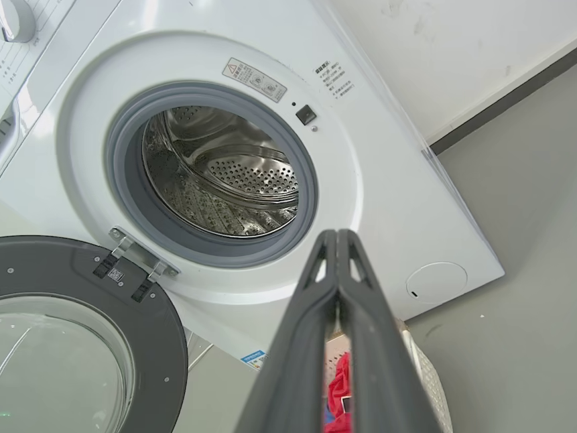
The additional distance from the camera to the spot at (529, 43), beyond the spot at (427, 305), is 204mm.
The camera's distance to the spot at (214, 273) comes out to 670mm.
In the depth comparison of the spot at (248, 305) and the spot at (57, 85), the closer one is the spot at (57, 85).
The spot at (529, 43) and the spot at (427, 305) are 795mm apart.
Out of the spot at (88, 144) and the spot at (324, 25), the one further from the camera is the spot at (88, 144).
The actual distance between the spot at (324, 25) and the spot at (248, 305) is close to 515mm.
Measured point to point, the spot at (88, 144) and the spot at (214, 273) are 300mm apart.
